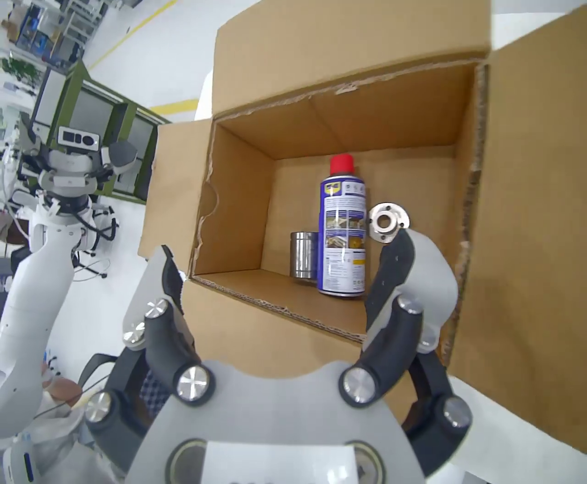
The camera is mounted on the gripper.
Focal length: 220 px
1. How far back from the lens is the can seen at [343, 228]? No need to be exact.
11 in.
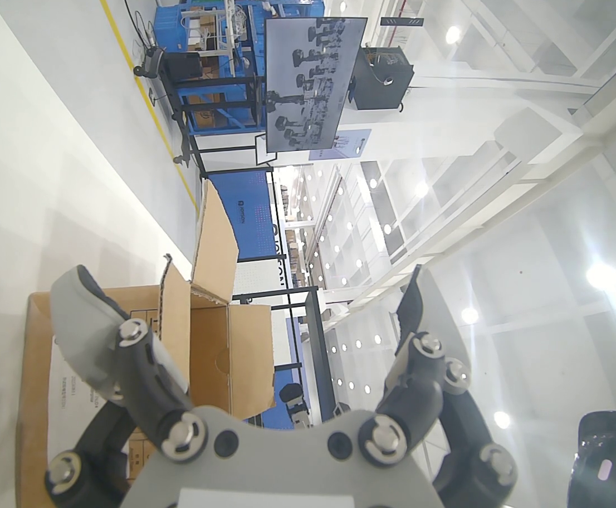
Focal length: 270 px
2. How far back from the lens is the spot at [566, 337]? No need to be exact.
169 in.
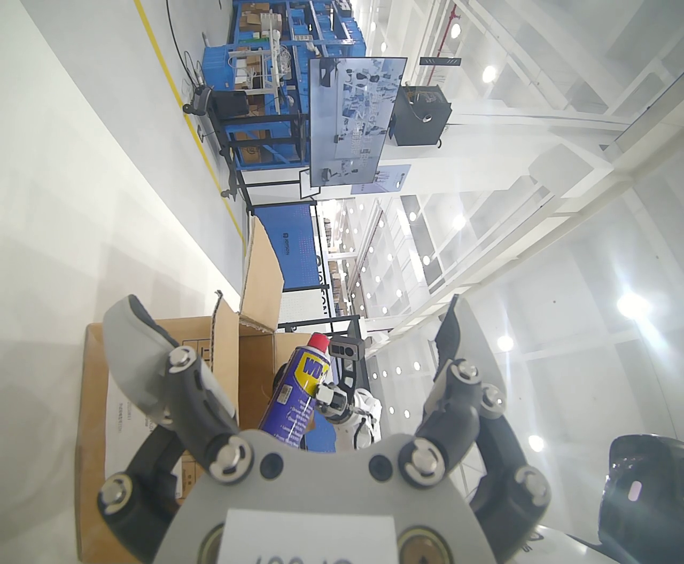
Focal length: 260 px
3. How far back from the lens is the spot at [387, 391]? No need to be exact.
251 in.
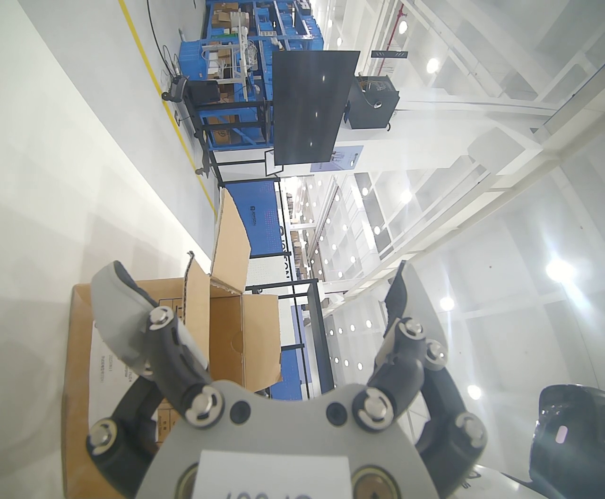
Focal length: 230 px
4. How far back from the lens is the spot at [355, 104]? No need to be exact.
111 in.
